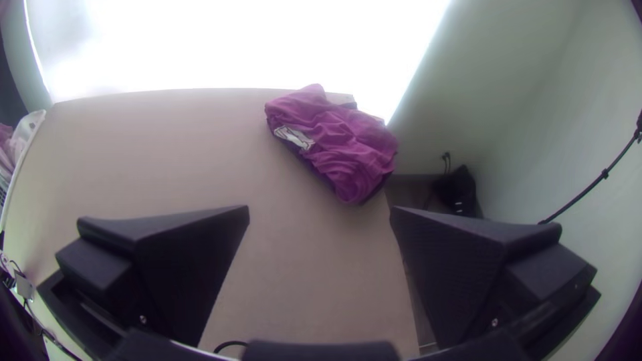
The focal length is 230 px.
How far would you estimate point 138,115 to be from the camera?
466 mm

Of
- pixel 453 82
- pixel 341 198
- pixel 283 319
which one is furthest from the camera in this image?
pixel 453 82

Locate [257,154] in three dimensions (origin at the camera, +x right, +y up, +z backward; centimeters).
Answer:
(-13.5, -0.1, -47.3)

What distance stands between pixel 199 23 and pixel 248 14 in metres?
0.17

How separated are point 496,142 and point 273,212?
152.4 cm

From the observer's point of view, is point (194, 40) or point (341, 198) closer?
point (341, 198)

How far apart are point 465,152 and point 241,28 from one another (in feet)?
4.70

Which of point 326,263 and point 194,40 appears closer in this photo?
point 326,263

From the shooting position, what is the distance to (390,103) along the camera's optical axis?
0.96 m

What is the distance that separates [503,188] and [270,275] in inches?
60.12

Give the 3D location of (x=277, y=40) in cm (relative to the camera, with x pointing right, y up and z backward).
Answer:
(-15.0, 38.2, -70.0)

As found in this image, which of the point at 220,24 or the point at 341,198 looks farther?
the point at 220,24

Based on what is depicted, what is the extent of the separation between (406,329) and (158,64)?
3.568ft

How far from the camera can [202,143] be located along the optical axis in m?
0.46

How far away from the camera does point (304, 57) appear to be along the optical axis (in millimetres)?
763

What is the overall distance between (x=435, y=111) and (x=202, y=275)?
3.736 ft

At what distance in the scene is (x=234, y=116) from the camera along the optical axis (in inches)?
20.63

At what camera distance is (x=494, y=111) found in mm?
1011

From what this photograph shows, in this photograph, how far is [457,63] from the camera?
31.01 inches

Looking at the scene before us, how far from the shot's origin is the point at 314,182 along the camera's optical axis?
45.8 cm

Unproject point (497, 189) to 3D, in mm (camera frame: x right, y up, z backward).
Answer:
(1193, -244, -1207)

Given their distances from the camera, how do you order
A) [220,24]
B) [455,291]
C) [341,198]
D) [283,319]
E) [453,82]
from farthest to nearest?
[453,82]
[220,24]
[341,198]
[283,319]
[455,291]

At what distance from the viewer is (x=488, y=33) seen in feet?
2.15
